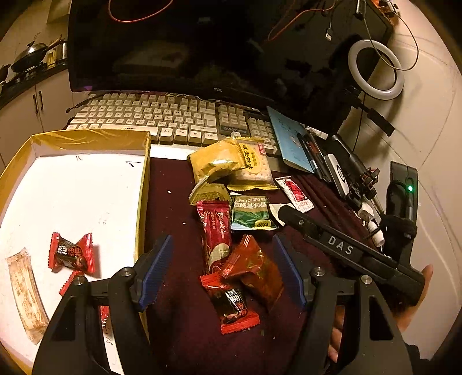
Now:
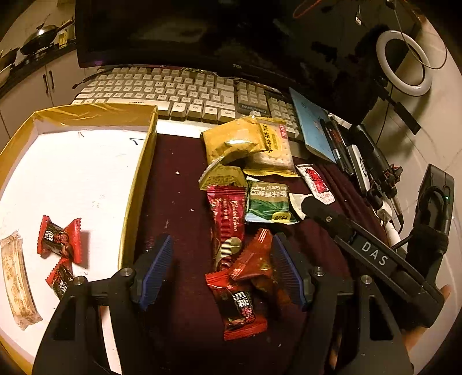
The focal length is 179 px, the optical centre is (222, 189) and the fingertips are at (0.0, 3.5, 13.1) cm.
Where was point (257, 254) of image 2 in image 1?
[243, 256]
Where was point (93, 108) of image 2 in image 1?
[89, 134]
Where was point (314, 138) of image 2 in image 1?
[290, 152]
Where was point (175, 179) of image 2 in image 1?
[167, 197]
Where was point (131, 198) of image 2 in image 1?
[139, 211]
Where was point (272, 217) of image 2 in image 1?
[254, 225]
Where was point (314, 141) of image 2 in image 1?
[290, 155]
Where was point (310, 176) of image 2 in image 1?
[288, 187]
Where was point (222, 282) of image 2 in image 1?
[215, 282]
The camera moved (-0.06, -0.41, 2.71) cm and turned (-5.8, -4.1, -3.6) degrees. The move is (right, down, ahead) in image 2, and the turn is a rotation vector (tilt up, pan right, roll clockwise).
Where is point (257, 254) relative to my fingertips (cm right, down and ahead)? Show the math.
In image 1: (243, 256)
Lens distortion: small
Without the rotation = (243, 256) rotated by (5.8, 4.1, 3.6) degrees = (252, 238)
Shift in y = 238 - 254 = -16 px
Pixels from centre = 238 - 189 = 49 px
Depth = (focal length * move down - pixels from centre * move ahead) / shift = (179 * (-0.41) - 49 * 2.71) / (-16) = (-73.39 - 132.79) / (-16) = -206.18 / (-16) = 12.9 cm
Right of the camera ≈ 2.7 cm
Down from the camera ≈ 5.0 cm
Offset = (right, down, depth) - fingertips = (2.7, 5.0, 12.9) - (0.0, 3.5, 13.1) = (2.7, 1.5, -0.2) cm
Between the fingers? maybe
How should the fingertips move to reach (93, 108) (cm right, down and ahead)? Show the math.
In image 1: (89, 134)
Lens distortion: too large to triangulate
Estimated depth ≈ 17.5 cm
Right of the camera ≈ -17.5 cm
Down from the camera ≈ -10.9 cm
Offset = (right, down, depth) - fingertips = (-17.5, -10.9, 17.5) - (0.0, 3.5, 13.1) = (-17.5, -14.4, 4.4) cm
Between the fingers? no
